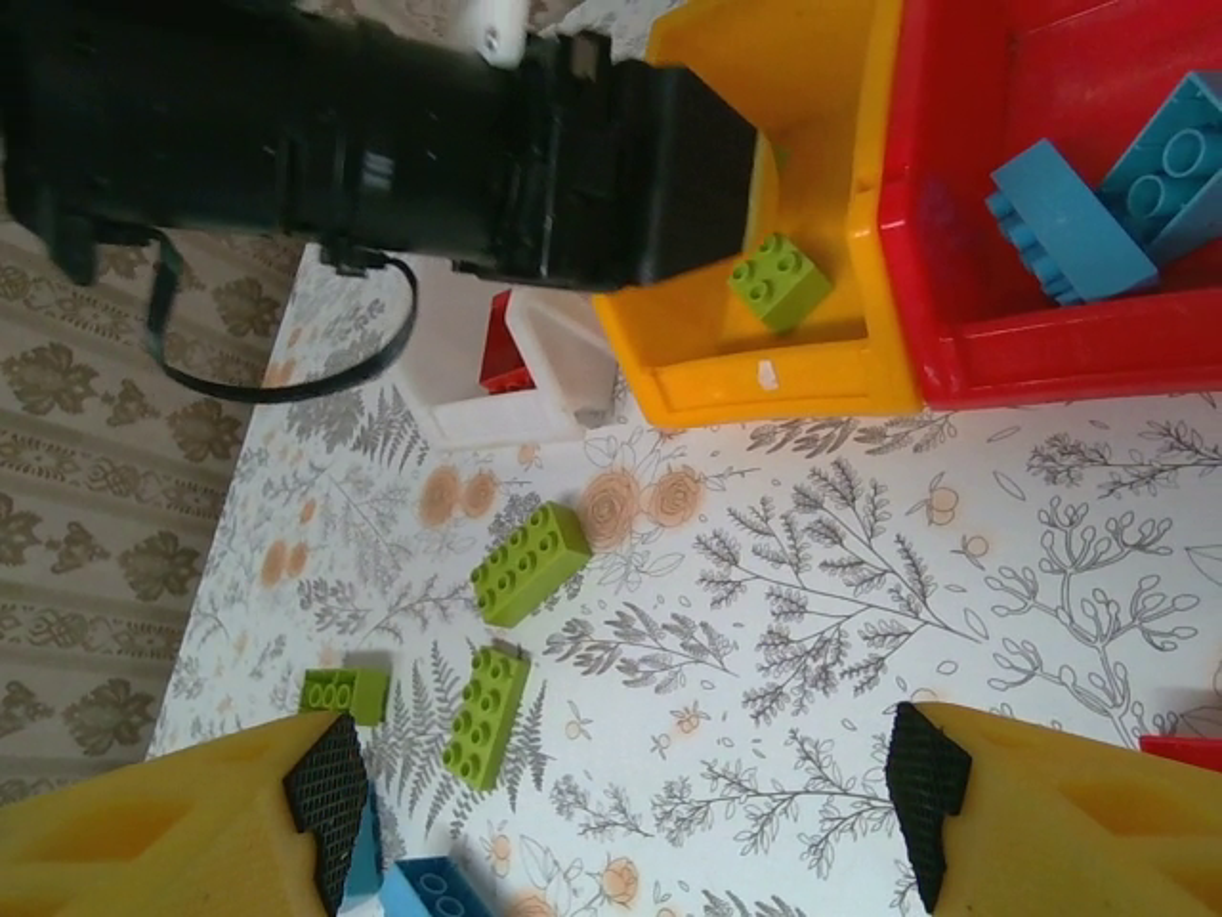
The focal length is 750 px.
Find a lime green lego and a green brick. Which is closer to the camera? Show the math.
Lime green lego: pixel (545, 553), depth ≈ 35.9 cm
Green brick: pixel (778, 281), depth ≈ 31.5 cm
Depths: 31.5 < 35.9
Answer: green brick
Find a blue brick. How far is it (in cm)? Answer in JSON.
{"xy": [1072, 243], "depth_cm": 22.6}
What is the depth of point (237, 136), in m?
0.17
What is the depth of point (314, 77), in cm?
17.2
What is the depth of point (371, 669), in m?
0.44
